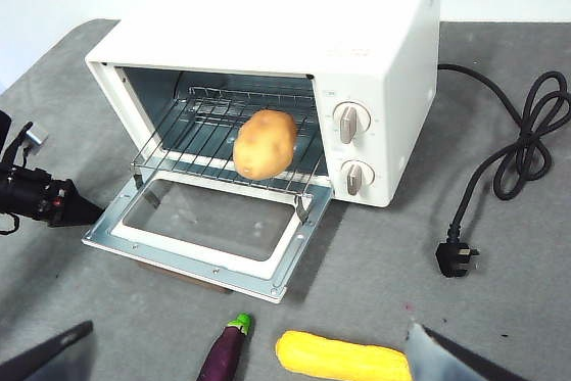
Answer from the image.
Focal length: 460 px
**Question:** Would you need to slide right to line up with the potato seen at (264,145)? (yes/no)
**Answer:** yes

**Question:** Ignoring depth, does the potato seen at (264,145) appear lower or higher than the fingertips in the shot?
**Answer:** higher

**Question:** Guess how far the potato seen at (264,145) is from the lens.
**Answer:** 483 mm

